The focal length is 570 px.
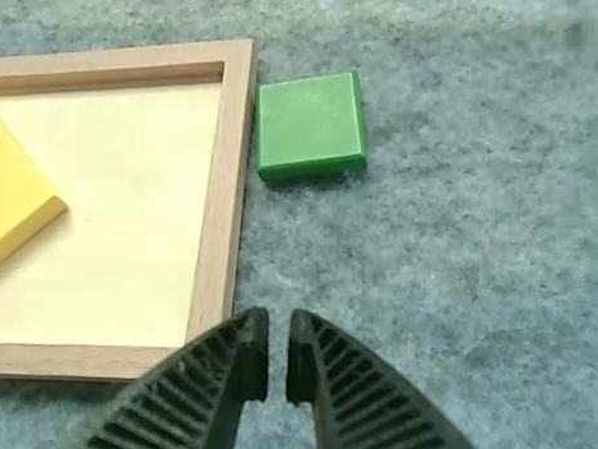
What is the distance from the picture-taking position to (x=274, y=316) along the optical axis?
17.3 cm

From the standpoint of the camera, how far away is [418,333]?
16.2 centimetres

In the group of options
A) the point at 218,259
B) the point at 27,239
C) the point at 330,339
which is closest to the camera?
the point at 330,339

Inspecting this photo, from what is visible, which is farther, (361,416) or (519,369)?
(519,369)

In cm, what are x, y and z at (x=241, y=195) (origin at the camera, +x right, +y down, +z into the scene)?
(-1.9, -0.9, 18.7)

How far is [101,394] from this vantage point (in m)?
0.173

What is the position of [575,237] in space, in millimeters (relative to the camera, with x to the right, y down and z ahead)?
(79, 4, 165)

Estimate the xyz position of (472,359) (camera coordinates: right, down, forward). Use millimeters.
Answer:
(47, 36, 156)

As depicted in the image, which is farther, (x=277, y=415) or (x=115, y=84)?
(x=115, y=84)

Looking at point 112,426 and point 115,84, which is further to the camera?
point 115,84

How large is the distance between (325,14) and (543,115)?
8.8cm

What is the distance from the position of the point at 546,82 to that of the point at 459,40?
0.033 meters

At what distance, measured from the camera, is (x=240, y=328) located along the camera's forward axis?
0.118 meters

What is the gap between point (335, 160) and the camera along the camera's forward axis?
179mm

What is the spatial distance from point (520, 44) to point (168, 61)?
12.4 centimetres

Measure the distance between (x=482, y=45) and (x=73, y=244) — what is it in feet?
0.507

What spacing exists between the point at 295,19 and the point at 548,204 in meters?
0.115

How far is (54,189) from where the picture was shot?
194 mm

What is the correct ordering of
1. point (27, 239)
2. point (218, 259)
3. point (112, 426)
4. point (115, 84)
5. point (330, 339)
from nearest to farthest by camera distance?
point (112, 426), point (330, 339), point (218, 259), point (27, 239), point (115, 84)

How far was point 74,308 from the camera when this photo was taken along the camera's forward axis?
183mm

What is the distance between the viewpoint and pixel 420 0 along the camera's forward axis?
0.211m

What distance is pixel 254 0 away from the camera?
0.226 m

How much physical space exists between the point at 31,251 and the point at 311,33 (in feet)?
0.412
